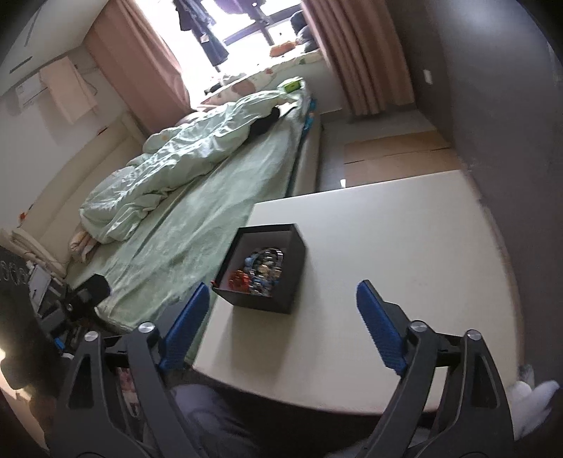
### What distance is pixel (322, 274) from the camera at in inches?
11.8

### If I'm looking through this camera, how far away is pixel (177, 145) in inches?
44.7

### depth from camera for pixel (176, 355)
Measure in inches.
2.7

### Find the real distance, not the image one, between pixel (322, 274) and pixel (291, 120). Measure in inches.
31.0

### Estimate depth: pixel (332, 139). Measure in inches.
58.1

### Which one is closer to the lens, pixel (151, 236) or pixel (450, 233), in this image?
pixel (450, 233)

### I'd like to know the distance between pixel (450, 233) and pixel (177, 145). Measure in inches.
52.9

